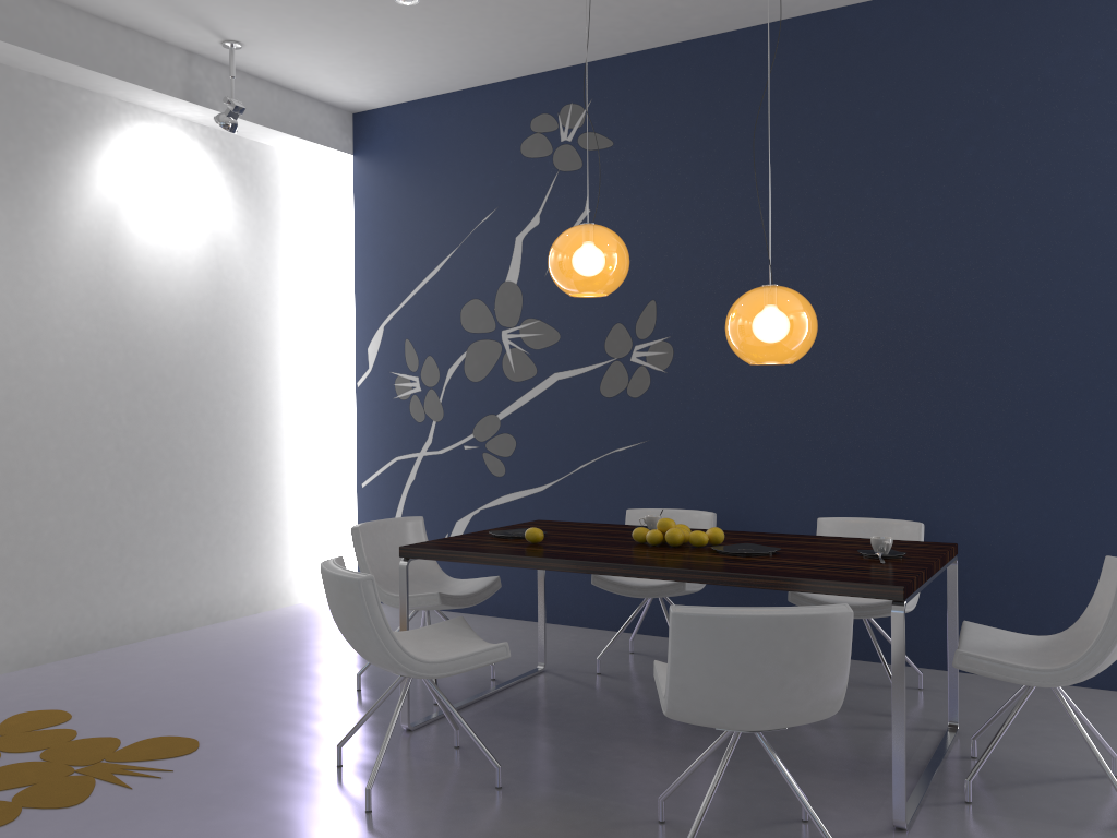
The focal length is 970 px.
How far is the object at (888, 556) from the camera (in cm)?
368.1
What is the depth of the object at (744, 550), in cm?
382.2
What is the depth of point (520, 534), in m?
4.392
